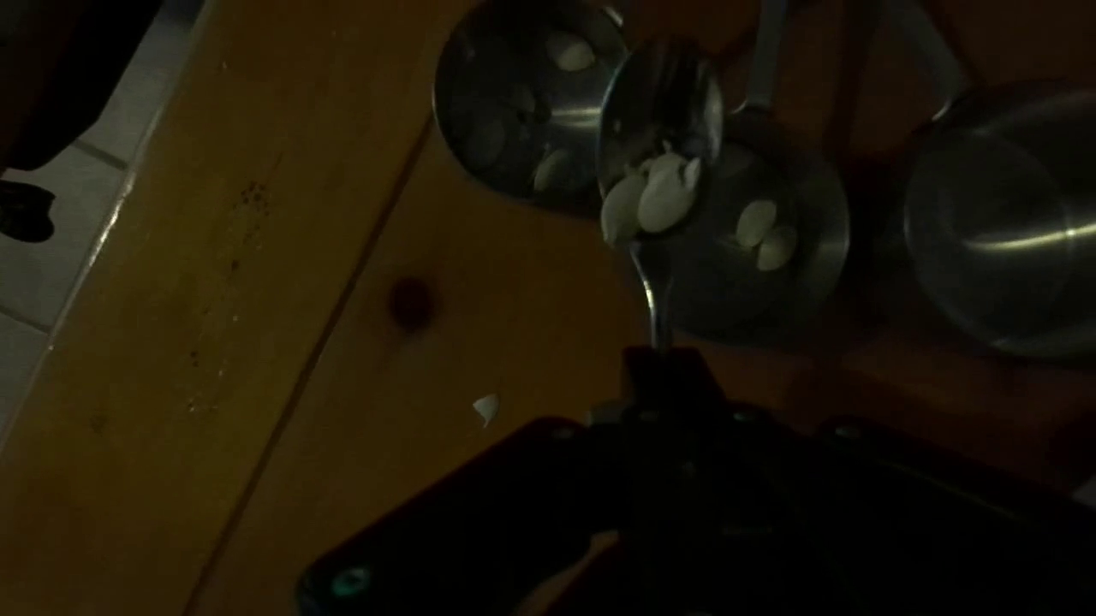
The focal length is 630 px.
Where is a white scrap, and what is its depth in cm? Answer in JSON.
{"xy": [568, 48], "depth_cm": 21.3}
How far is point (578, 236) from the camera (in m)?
0.225
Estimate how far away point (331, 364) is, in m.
0.222
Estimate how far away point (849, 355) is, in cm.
23.6
